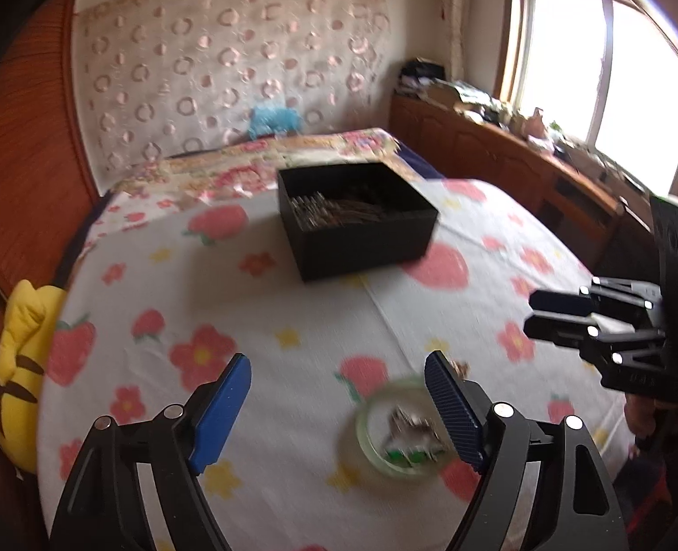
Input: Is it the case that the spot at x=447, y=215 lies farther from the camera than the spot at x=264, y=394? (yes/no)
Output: Yes.
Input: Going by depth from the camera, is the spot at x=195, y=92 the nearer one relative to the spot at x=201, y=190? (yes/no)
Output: No.
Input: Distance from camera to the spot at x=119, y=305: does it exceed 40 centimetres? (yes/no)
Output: No.
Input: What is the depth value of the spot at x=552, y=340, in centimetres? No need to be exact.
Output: Around 13 centimetres.
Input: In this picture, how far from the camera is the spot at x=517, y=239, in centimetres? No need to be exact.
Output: Around 32 centimetres.
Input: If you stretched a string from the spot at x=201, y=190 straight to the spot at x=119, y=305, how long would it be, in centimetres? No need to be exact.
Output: Around 84 centimetres.
